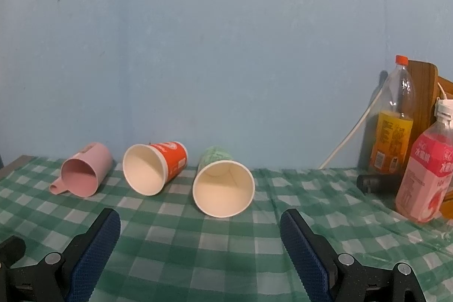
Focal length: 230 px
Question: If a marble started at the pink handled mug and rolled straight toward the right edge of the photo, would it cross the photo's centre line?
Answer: Yes

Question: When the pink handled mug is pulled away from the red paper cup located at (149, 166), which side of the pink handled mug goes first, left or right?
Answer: Left

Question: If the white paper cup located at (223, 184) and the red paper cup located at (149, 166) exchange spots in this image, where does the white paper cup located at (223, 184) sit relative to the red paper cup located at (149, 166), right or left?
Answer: Left

